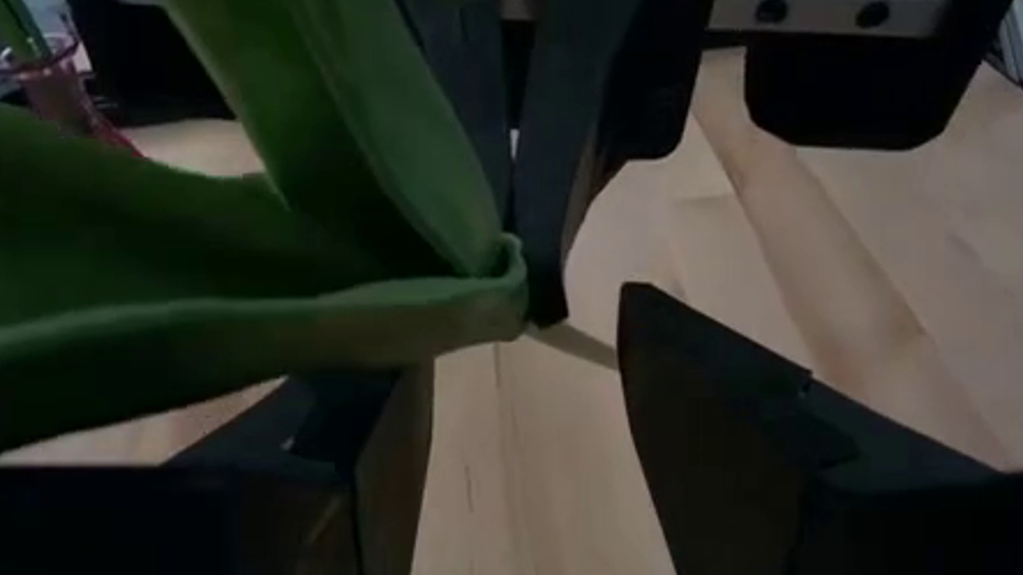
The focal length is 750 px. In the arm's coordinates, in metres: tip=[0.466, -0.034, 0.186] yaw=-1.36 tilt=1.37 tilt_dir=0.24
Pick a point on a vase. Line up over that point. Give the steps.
Vase: at (51, 81)
Spot straight below the gripper: (538, 321)
Error right in the image ≈ -0.195 m
Error up in the image ≈ 0.211 m
Image right, in the arm's axes = (cos(yaw), sin(yaw)) = (cos(-1.36), sin(-1.36)) = (0.209, -0.978)
Image up, in the arm's axes = (-sin(yaw), cos(yaw)) = (0.978, 0.209)
Move = error right · image right + error up · image up = -0.195 · (0.209, -0.978) + 0.211 · (0.978, 0.209) = (0.166, 0.235) m
New position = tip + move = (0.466, -0.034) + (0.166, 0.235) = (0.632, 0.201) m
Distance to move = √(0.166² + 0.235²) = 0.288 m
Lined up to begin with (within 0.02 m)? 0.288 ≥ 0.02, so no
